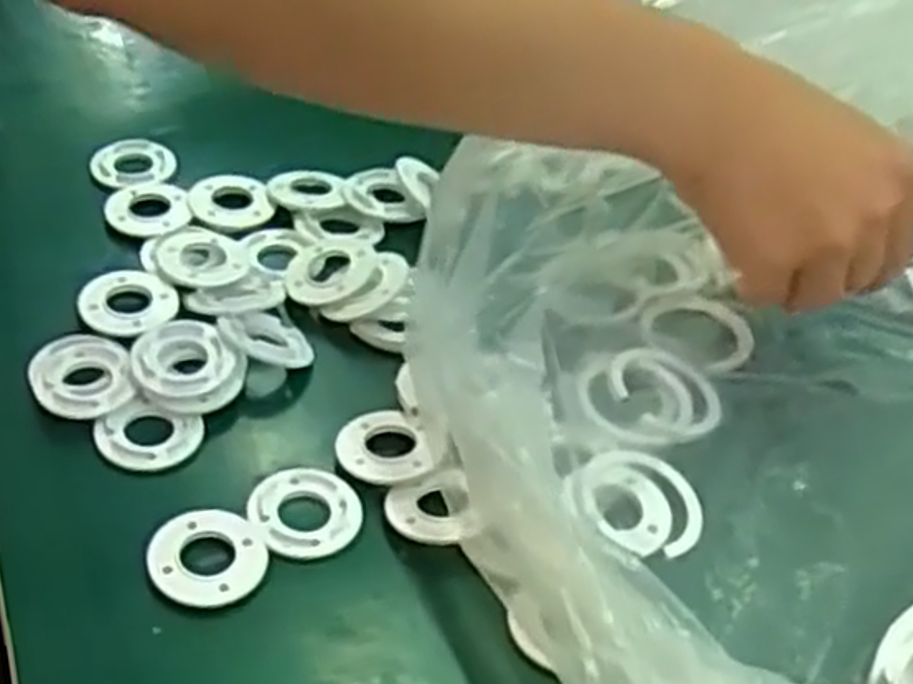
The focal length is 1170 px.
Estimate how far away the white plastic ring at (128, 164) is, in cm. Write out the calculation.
Opposite edges: (89, 170), (176, 156)
Physical size ≈ 4.7 cm
Size in pixels = sqrt((176 - 89)^2 + (170 - 156)^2) = 88 px
Distance from the camera = focal length * physical size / size in pixels = 1170 * 4.7 / 88 = 62.5 cm
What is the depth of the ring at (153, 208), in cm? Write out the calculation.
Opposite edges: (103, 211), (191, 211)
Physical size ≈ 4.5 cm
Size in pixels = 191 - 103 = 88 px
Distance from the camera = focal length * physical size / size in pixels = 1170 * 4.5 / 88 = 59.8 cm
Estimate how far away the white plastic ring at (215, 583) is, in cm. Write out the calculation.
Opposite edges: (145, 559), (269, 559)
Physical size ≈ 4.7 cm
Size in pixels = 269 - 145 = 124 px
Distance from the camera = focal length * physical size / size in pixels = 1170 * 4.7 / 124 = 44.3 cm
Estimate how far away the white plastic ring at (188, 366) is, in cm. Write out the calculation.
Opposite edges: (129, 366), (247, 366)
Physical size ≈ 5.1 cm
Size in pixels = 247 - 129 = 118 px
Distance from the camera = focal length * physical size / size in pixels = 1170 * 5.1 / 118 = 50.6 cm
